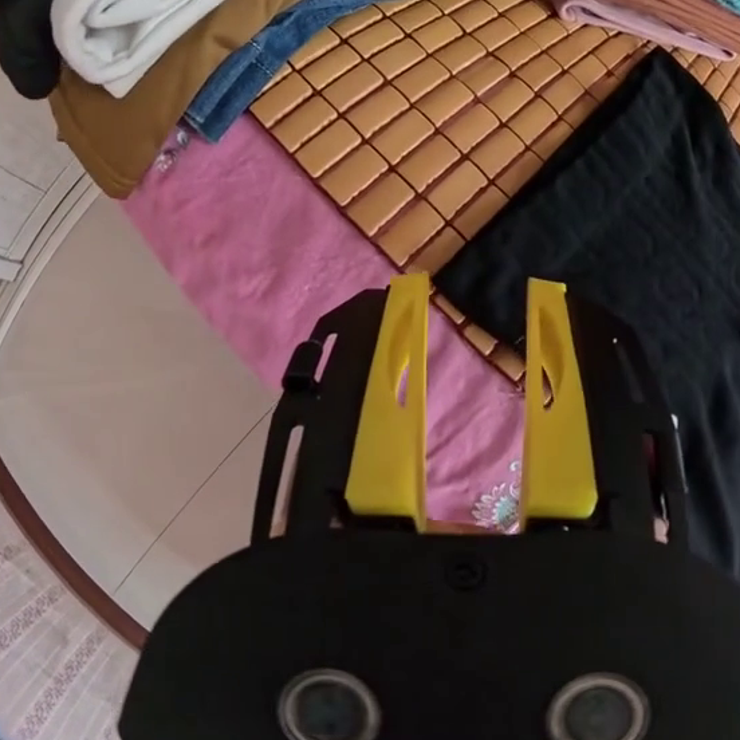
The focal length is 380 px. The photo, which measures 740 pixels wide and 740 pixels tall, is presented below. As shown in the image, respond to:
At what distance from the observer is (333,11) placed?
0.20m

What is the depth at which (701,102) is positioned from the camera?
8.33 inches

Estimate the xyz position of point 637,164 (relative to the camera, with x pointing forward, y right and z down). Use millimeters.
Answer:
(228, 222, -169)

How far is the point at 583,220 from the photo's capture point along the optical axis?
0.784 feet

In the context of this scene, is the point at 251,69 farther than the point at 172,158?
No

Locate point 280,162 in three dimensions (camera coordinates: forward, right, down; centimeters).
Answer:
(25.1, -7.3, -14.5)

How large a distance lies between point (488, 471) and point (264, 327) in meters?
0.19

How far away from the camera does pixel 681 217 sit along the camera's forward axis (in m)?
0.23

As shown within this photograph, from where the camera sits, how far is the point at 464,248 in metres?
0.25

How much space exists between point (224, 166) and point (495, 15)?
28.0 centimetres

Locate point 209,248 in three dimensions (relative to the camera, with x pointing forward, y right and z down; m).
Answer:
(0.265, -0.123, -0.081)

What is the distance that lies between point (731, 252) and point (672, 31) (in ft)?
0.91

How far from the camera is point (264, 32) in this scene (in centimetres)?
19.4

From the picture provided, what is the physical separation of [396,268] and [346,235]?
0.04 m

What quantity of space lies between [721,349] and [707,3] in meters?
0.36

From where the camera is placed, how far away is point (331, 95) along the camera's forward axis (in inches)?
9.48

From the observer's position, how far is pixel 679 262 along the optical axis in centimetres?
23.4

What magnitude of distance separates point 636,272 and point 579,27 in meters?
0.27

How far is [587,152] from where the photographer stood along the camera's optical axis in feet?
0.76
